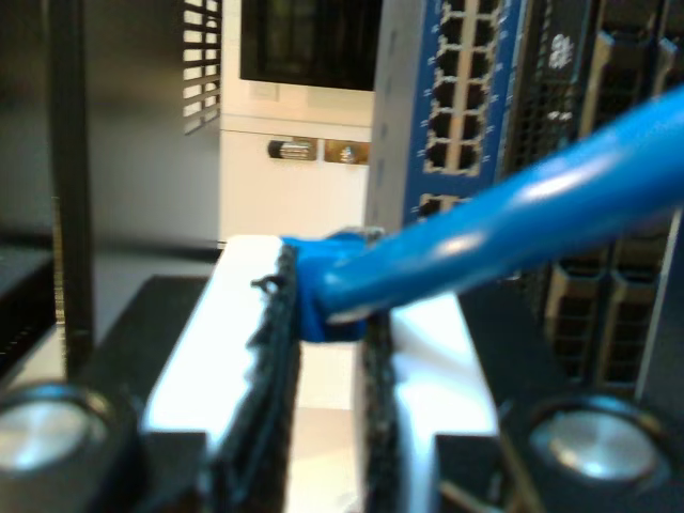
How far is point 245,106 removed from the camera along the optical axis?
268.7 centimetres

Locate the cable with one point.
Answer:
(513, 214)

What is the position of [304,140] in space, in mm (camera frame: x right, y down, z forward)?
(-192, -479, 2743)

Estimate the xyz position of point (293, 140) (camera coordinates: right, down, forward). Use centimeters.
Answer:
(-23.8, -47.9, 274.4)

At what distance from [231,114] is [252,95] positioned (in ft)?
0.399

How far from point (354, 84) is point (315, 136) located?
0.279m

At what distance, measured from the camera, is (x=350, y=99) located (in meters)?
2.674

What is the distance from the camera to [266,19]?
2495mm

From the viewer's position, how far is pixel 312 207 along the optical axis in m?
2.853

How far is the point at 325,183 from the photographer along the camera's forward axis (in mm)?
2818

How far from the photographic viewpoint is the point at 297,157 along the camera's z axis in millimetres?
2770

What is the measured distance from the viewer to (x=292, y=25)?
8.207 feet

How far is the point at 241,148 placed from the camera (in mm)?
2764

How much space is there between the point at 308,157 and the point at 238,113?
337 millimetres

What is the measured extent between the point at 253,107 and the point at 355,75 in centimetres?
44.4

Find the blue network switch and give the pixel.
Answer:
(465,96)
